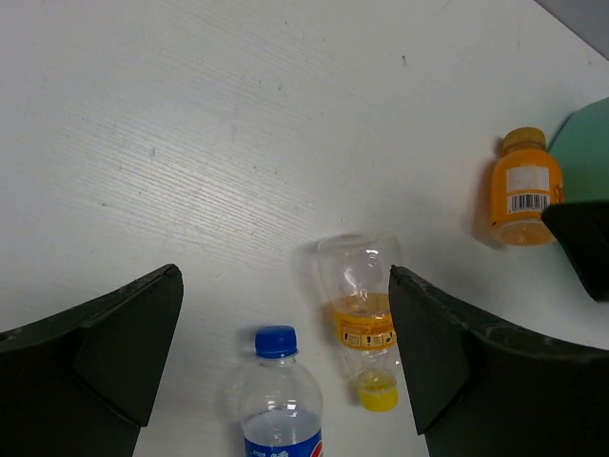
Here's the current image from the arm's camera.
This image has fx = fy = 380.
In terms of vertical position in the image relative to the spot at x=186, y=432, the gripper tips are further up.
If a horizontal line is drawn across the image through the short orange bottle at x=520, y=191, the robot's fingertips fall below it.
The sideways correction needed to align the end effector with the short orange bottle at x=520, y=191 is 214 mm right.
